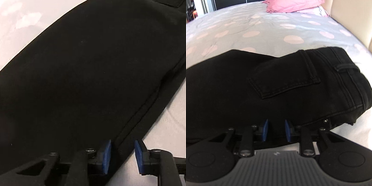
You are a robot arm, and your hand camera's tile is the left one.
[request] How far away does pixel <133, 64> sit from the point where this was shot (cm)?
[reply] 19.4 centimetres or so.
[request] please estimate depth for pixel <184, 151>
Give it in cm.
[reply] Somewhere near 15.1 centimetres.
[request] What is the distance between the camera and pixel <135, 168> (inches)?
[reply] Depth: 5.7 inches.
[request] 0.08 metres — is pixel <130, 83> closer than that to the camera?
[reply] No.
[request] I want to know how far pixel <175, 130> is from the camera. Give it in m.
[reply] 0.166 metres or so.
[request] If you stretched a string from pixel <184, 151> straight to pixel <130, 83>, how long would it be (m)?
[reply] Somewhere around 0.095 metres.
